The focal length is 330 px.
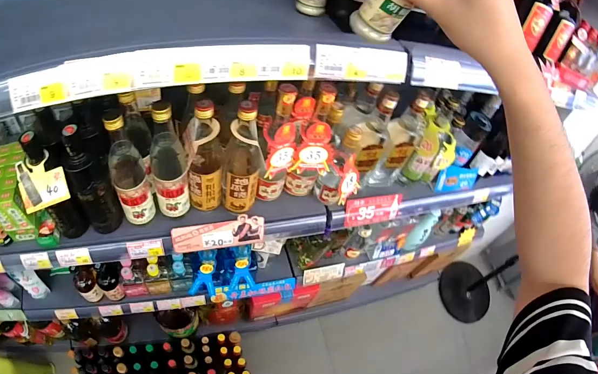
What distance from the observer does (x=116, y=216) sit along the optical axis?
56.0 centimetres

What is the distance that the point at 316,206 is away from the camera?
71.2cm

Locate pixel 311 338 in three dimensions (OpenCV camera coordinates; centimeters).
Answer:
(6.7, 71.4, 145.8)

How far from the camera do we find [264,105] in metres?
0.616

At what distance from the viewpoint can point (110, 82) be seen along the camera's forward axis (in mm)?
291

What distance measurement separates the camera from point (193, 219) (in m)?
0.621

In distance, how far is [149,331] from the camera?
1.185m

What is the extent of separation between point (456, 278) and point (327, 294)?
878mm

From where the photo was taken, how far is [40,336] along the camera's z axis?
2.961ft

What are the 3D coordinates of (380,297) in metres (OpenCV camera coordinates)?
(0.402, 0.526, 1.510)

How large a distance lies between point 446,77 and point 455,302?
1640mm

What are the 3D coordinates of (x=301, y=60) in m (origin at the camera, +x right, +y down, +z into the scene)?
(0.005, -0.143, 0.355)

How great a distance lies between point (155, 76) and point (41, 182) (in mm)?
286

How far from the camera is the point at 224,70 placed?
332 millimetres

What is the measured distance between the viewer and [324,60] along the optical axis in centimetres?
36.9

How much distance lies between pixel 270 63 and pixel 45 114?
40.8 cm

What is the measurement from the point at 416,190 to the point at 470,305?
4.357 feet
